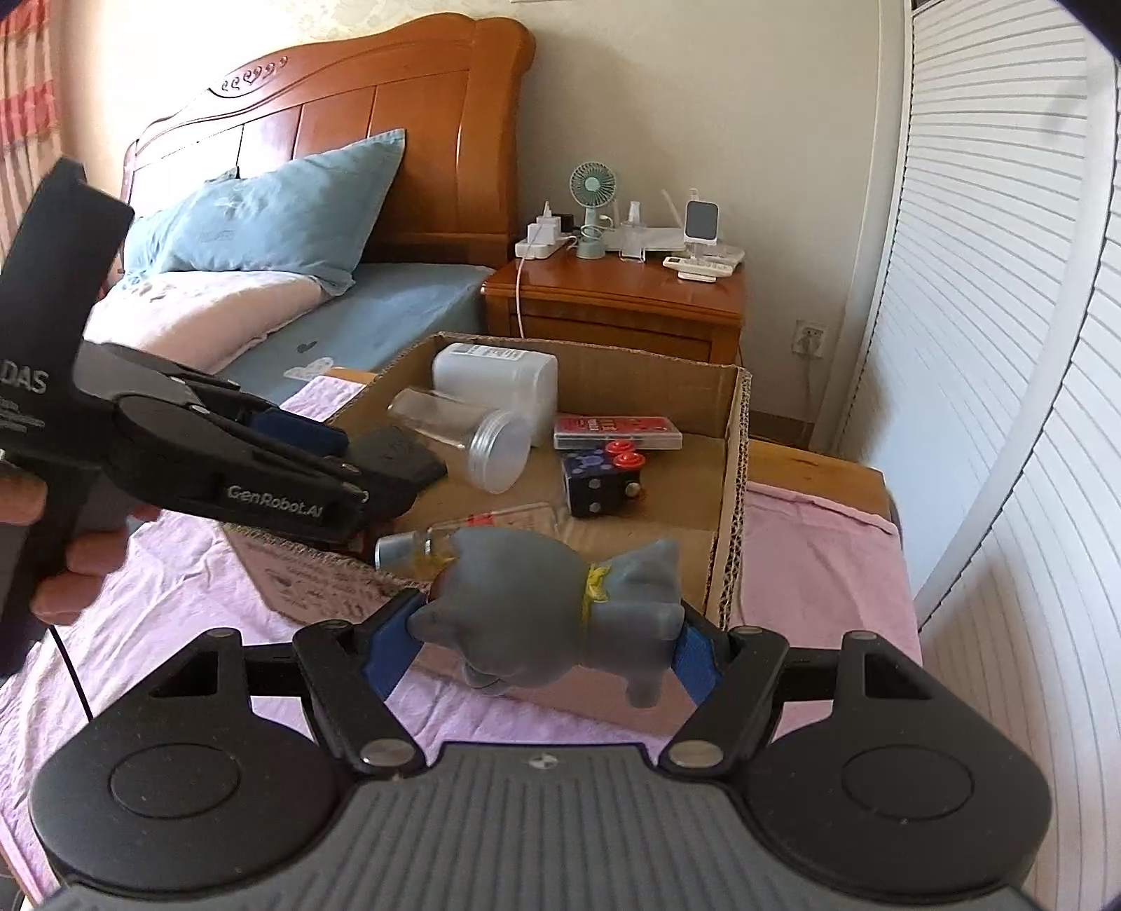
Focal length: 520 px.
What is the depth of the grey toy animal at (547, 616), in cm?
12.4
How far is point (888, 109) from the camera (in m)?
0.71
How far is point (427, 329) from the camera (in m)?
0.83
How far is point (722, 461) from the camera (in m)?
0.36
